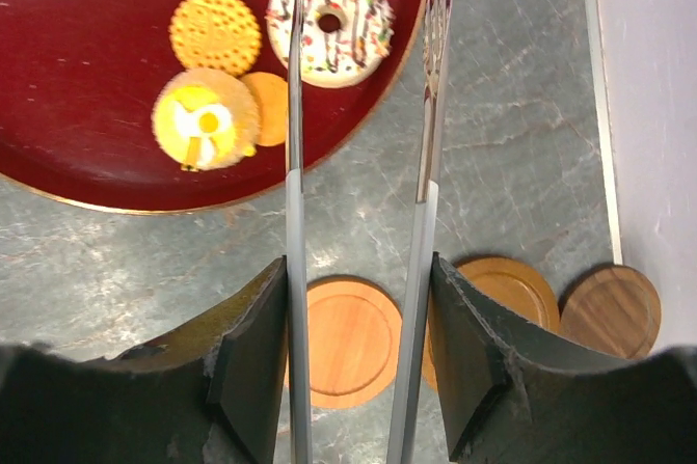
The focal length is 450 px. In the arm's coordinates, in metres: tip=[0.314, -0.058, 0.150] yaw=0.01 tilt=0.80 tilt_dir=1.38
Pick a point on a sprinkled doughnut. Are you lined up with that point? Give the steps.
Sprinkled doughnut: pixel (339, 28)
Spot straight below the gripper: (318, 220)
Gap right in the picture ≈ 0.008 m
Gap up in the picture ≈ 0.109 m
Picture right, in the arm's axes = (cos(yaw), sin(yaw)) = (cos(0.01), sin(0.01)) = (1.000, 0.010)
Picture up, in the arm's axes = (-sin(yaw), cos(yaw)) = (-0.010, 1.000)
Move = gap right × picture right + gap up × picture up = 0.008 × (1.000, 0.010) + 0.109 × (-0.010, 1.000) = (0.007, 0.109) m
Goal = tip + move = (0.314, -0.058) + (0.007, 0.109) = (0.321, 0.051) m
Length of the move = √(0.007² + 0.109²) = 0.109 m
Lined up (within 0.02 m)? 0.109 ≥ 0.02, so no
